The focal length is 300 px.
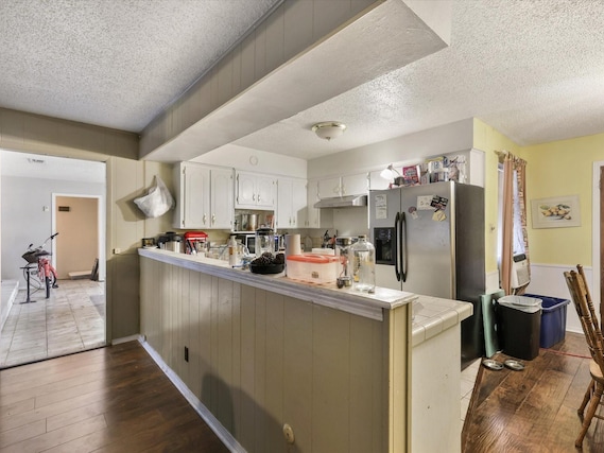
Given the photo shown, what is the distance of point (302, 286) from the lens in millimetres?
1295

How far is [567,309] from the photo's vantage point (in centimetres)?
387

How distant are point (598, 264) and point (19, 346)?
6799 millimetres

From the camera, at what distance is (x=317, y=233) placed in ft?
16.7

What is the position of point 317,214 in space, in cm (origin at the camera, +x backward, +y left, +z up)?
(-491, -26, 19)

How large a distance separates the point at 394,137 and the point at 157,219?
312 centimetres

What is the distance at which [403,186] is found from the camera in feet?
10.8

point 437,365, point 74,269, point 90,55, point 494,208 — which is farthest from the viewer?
point 74,269

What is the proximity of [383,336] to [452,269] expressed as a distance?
2.09 metres

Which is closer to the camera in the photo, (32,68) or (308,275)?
(308,275)

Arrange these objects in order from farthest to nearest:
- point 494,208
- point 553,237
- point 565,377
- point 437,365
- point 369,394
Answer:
1. point 553,237
2. point 494,208
3. point 565,377
4. point 437,365
5. point 369,394

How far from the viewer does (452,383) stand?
1.38 meters

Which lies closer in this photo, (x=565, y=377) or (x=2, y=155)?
(x=565, y=377)

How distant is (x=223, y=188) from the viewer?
4053mm

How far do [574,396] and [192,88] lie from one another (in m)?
3.84

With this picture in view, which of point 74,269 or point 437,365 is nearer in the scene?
point 437,365

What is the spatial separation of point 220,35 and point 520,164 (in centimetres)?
394

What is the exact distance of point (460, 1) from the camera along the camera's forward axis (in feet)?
4.88

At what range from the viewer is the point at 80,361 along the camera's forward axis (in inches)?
118

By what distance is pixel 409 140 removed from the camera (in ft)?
12.0

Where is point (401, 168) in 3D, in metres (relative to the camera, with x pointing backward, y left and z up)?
(-3.71, -1.24, 0.72)

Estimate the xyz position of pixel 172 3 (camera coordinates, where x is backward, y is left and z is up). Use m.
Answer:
(-1.49, 0.64, 1.10)

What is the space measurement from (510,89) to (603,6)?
924 millimetres
